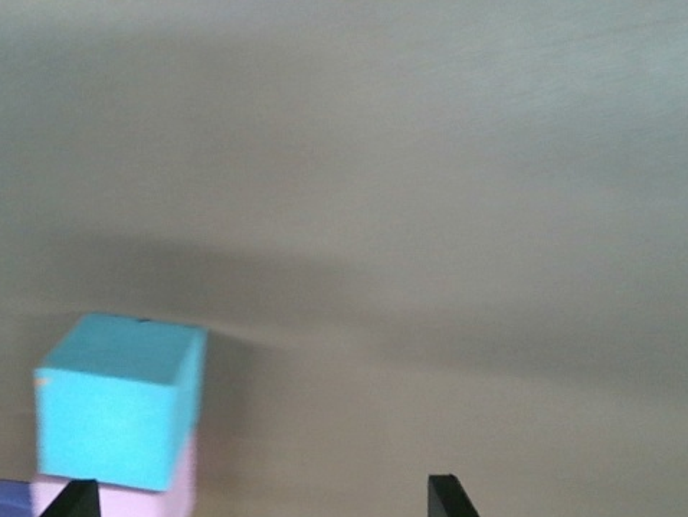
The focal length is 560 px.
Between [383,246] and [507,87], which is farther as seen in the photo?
[383,246]

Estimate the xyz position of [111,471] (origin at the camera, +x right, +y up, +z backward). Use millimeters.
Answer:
(-107, -98, -244)

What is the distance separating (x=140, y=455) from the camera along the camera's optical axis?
0.24m

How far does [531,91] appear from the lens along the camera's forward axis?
0.25m

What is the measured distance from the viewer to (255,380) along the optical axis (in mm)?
300

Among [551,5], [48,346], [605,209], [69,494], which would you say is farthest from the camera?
[48,346]

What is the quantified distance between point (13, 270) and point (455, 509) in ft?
0.83

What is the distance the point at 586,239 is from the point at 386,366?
117 mm

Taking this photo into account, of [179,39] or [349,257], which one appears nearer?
[179,39]

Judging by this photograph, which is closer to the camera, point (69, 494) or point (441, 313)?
point (69, 494)

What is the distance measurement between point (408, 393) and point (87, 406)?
0.535 feet

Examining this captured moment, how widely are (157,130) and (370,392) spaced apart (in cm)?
17.3

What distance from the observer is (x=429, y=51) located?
0.25m

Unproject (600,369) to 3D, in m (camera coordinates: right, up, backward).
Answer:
(0.134, -0.058, -0.299)

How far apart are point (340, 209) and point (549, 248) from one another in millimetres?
103

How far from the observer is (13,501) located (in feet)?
1.01

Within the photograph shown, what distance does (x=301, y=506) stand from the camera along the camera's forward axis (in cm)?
33.0

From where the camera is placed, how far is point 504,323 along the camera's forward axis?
0.29m

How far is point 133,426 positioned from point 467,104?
206mm

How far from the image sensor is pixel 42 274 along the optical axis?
0.913ft

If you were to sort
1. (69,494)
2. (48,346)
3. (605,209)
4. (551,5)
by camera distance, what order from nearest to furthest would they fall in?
1. (69,494)
2. (551,5)
3. (605,209)
4. (48,346)

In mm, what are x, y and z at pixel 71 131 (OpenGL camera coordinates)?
(-128, 60, -254)

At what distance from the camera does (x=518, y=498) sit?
0.33 meters
